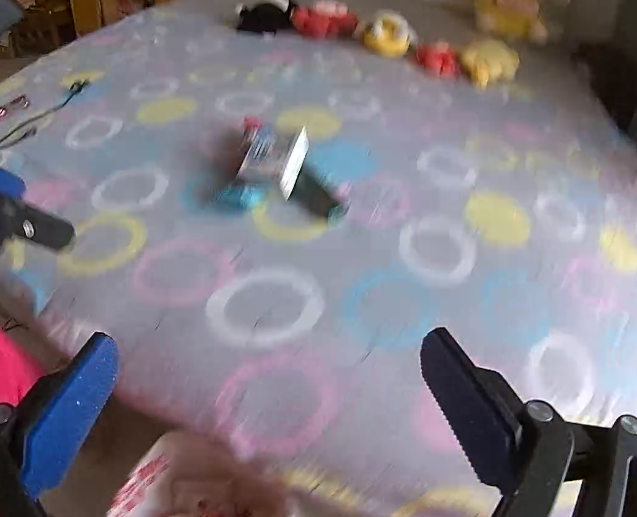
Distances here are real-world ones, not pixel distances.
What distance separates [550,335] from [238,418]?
0.359 m

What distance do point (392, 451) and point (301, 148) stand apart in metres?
0.373

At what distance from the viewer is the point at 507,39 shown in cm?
125.3

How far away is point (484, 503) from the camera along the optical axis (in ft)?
0.870

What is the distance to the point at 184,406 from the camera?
0.311 metres

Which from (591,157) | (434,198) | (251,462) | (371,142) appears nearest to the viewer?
(251,462)

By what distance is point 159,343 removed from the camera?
0.337 meters

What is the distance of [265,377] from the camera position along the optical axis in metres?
0.329

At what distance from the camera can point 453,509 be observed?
0.267m

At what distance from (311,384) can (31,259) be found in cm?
36.5

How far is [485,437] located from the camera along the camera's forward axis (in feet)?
0.264

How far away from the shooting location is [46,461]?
0.202 ft

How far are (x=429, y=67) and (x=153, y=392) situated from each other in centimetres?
94.9

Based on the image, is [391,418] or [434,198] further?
[434,198]

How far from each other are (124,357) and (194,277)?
0.379ft

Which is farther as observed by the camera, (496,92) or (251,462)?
(496,92)

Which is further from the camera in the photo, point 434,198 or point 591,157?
point 591,157

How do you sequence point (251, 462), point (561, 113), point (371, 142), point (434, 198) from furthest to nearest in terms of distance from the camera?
point (561, 113), point (371, 142), point (434, 198), point (251, 462)

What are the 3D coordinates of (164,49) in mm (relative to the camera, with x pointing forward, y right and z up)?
(826, -397, 550)

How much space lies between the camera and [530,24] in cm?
117.0

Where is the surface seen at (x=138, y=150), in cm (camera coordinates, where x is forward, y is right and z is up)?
(52.7, -27.9, 16.7)

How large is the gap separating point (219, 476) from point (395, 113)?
746mm

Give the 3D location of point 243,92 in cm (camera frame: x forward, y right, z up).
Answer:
(68.1, -14.2, 32.7)
